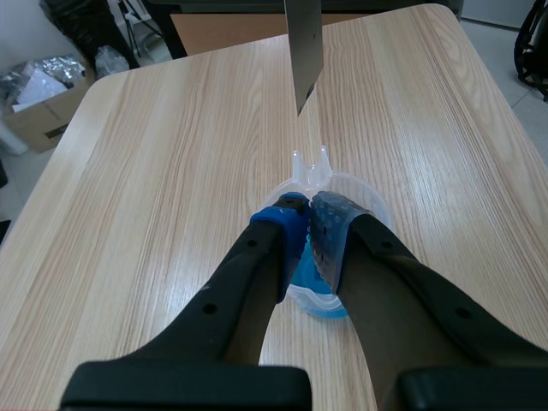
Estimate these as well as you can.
is pixel [281, 118] behind pixel [169, 94] depth-wise
Return JSON.
=> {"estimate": false}
is pixel [332, 245] behind pixel [533, 319] depth-wise
Return JSON.
=> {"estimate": false}
is pixel [46, 144] behind pixel [394, 119] depth-wise
Return JSON.
=> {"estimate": true}
Give the 3D distance separating pixel [394, 119] and pixel [533, 319]. I need it in cm. Return JSON.
=> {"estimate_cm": 23.7}
Tell me the distance from the camera to pixel [412, 220]. I need it in cm. Return JSON.
=> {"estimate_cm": 30.5}
